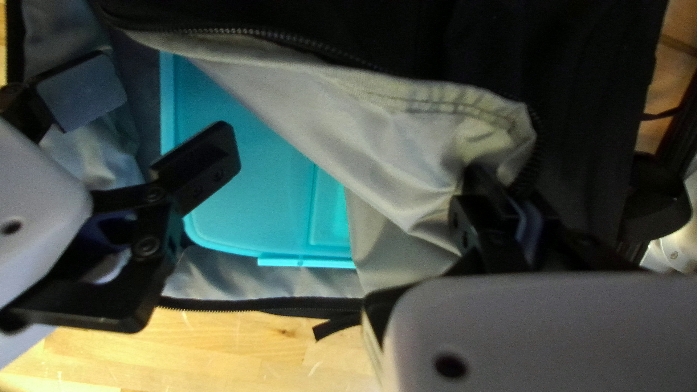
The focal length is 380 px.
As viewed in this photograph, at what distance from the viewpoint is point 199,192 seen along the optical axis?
0.556 feet

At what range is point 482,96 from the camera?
0.133m

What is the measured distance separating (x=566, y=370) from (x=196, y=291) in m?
0.231

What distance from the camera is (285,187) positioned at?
231 millimetres

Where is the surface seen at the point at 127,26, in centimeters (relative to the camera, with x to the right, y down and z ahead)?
(-8.5, -6.5, 15.1)

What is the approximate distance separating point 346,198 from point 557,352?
17.0cm

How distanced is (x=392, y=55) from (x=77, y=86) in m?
0.172

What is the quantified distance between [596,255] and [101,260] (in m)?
0.173

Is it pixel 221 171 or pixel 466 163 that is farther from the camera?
pixel 221 171

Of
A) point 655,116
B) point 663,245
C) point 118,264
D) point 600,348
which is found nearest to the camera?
point 600,348

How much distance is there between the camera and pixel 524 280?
80 mm

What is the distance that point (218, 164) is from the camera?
173mm

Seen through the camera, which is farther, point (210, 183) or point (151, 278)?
point (210, 183)

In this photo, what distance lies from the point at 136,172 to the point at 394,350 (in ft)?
0.764

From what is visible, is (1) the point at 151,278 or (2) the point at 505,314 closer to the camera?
(2) the point at 505,314

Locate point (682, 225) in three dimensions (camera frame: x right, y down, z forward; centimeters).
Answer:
(32.7, 3.2, 36.6)

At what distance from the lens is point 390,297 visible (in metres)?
0.102

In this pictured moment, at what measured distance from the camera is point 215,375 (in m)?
0.376

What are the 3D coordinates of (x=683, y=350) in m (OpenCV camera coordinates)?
(0.059, 0.027, 0.065)

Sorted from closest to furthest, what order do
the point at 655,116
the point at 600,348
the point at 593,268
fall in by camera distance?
the point at 600,348 → the point at 593,268 → the point at 655,116

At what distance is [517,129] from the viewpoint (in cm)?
13.9

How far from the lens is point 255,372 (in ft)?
1.254
